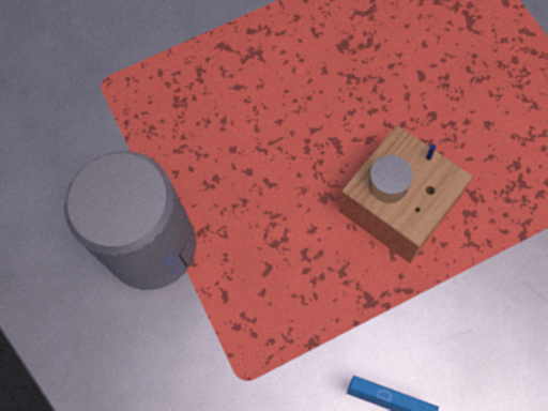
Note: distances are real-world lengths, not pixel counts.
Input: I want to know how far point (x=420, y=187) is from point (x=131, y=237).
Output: approx. 8.5 inches
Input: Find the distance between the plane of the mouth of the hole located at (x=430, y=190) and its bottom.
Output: approx. 0.5 inches
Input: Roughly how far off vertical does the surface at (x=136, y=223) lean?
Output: approx. 90°
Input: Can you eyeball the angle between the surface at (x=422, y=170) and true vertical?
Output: approx. 90°
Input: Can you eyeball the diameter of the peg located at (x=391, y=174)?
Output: approx. 1.2 inches
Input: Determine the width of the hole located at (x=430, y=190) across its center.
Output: approx. 0.3 inches
